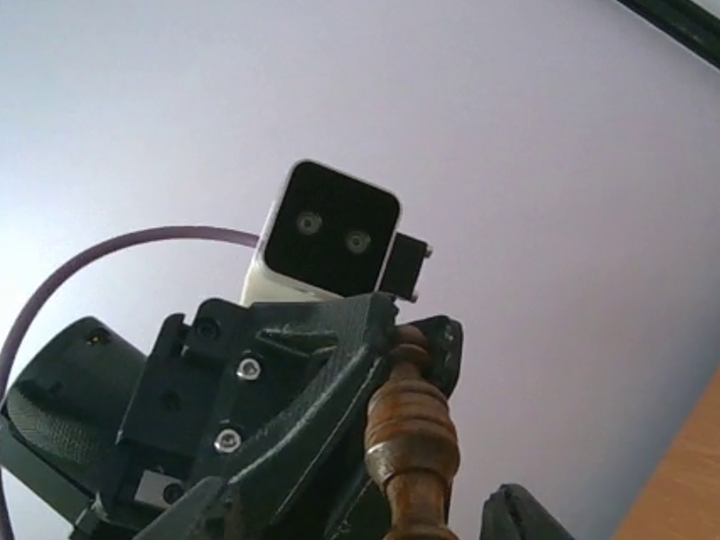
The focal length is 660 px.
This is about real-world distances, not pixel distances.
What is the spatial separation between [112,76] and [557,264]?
508 mm

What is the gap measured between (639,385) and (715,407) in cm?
9.9

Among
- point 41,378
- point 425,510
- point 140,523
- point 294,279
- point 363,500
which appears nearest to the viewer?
point 425,510

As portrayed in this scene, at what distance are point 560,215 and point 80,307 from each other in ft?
1.66

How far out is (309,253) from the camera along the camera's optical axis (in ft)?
0.75

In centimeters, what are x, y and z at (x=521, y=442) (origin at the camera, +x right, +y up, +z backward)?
(16.8, -18.0, -68.2)

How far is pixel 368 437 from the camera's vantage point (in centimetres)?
11.5

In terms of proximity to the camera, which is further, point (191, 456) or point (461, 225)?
point (461, 225)

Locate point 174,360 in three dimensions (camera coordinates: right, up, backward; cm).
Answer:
(-5.7, -2.8, -20.2)

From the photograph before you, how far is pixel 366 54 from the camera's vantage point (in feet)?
2.33

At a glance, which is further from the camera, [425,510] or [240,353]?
[240,353]

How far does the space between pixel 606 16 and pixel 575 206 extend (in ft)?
0.71

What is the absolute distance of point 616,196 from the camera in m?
0.71

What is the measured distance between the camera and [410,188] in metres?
0.70

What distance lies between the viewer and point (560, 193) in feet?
2.33

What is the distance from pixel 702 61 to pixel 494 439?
47.6 centimetres

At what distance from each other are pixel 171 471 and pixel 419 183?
0.55m

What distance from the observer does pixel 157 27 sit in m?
0.70

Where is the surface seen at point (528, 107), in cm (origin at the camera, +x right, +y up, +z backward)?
(18.2, 17.6, -71.6)

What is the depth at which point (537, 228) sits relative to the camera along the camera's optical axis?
705 millimetres

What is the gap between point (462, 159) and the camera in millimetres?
707

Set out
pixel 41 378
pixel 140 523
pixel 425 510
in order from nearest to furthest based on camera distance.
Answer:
pixel 425 510 → pixel 140 523 → pixel 41 378

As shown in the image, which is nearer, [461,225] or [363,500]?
[363,500]
